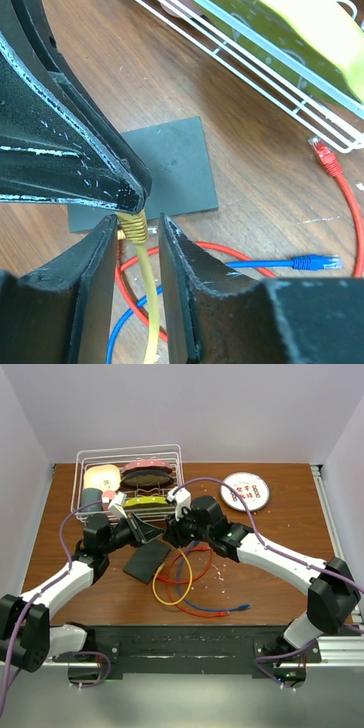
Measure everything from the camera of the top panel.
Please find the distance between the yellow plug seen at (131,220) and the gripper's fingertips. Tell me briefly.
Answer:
About 0.3 centimeters.
